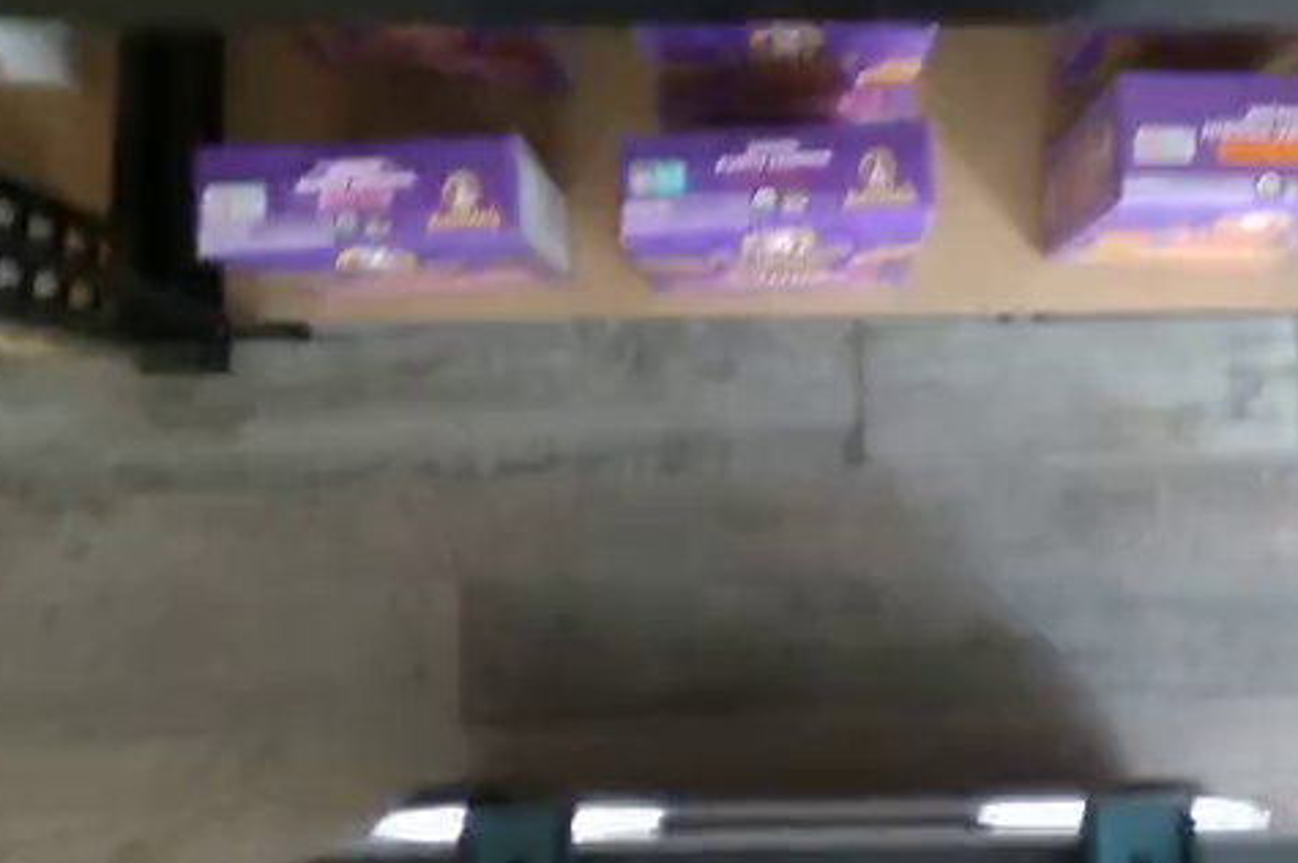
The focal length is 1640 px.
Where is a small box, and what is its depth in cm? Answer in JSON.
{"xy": [810, 206], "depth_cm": 72.1}
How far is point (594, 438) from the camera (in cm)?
99.2
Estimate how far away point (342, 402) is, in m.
0.992
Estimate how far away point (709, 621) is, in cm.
98.5
